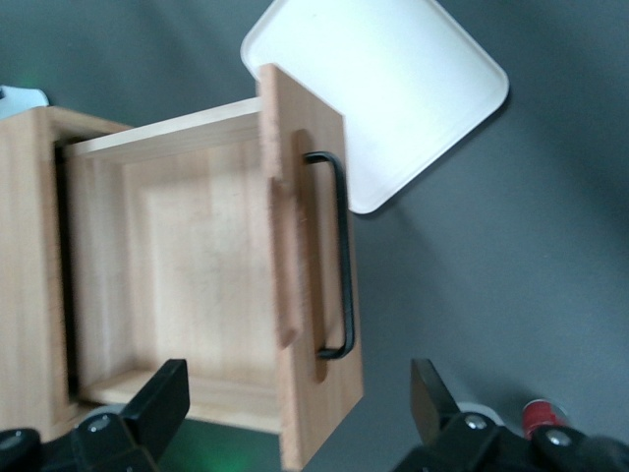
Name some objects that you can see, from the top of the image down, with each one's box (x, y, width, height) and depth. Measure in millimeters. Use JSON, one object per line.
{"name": "white plastic object", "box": [241, 0, 268, 213], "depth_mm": 532}
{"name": "wooden drawer box", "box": [64, 66, 299, 404], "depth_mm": 433}
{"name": "white plastic object", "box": [0, 86, 49, 33], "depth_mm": 909}
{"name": "wooden drawer box", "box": [0, 107, 127, 334], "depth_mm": 373}
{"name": "red cylindrical object", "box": [522, 399, 47, 41], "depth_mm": 443}

